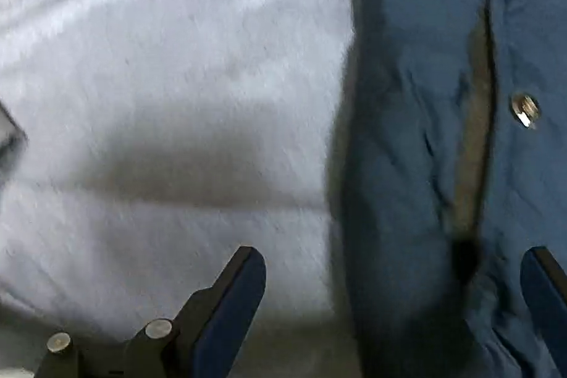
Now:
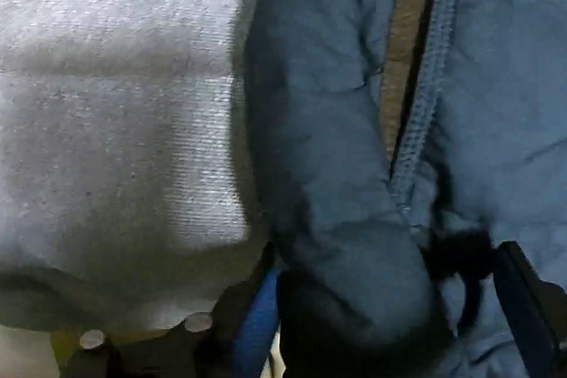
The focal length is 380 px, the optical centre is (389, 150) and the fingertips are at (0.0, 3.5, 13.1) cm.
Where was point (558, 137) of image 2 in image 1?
out of view
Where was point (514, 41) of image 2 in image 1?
[563, 168]
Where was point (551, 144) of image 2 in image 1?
out of view
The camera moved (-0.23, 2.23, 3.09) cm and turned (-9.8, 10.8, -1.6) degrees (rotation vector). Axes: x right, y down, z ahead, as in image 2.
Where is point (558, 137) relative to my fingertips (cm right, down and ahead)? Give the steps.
Match in image 1: out of view, so can't triangulate
Depth: about 14.1 cm
Right of the camera: about 6.7 cm
Down from the camera: about -0.5 cm
Offset = (right, down, depth) - fingertips = (6.7, -0.5, 14.1) - (0.0, 3.5, 13.1) = (6.7, -4.0, 1.0) cm
Would the fingertips close on that exact spot? no
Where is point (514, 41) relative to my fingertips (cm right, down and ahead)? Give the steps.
Match in image 1: (563, 168)
Lens distortion: too large to triangulate
Depth: about 14.2 cm
Right of the camera: about 5.0 cm
Down from the camera: about -4.4 cm
Offset = (right, down, depth) - fingertips = (5.0, -4.4, 14.2) - (0.0, 3.5, 13.1) = (5.0, -7.9, 1.1) cm
Would the fingertips close on that exact spot? no
